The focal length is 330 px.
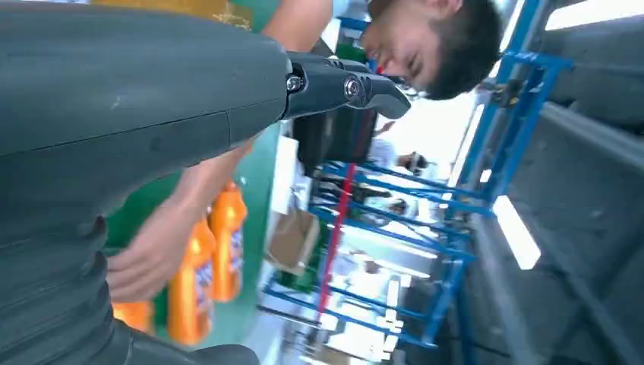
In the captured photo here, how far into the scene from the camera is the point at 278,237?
1185mm

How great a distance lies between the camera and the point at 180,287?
0.557 meters

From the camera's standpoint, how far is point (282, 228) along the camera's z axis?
3.895ft

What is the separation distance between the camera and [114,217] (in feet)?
1.422
